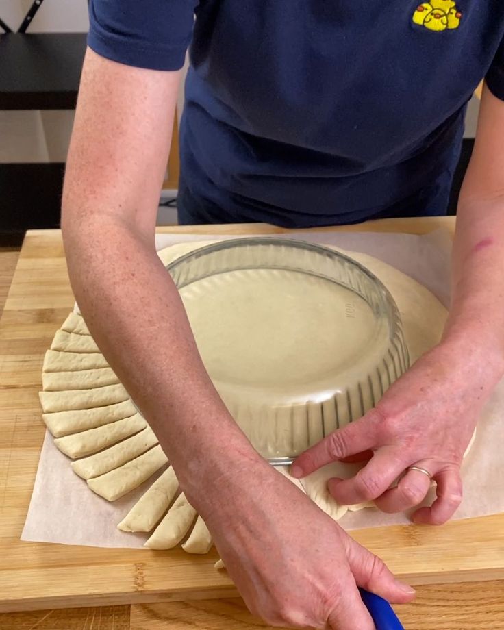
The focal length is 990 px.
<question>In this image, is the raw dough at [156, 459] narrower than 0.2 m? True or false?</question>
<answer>False</answer>
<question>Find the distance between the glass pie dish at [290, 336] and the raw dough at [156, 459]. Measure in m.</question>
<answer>0.181 m</answer>
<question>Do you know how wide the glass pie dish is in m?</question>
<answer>0.227 m</answer>
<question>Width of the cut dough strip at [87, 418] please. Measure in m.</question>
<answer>0.018 m</answer>
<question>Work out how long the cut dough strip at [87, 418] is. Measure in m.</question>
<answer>0.084 m</answer>
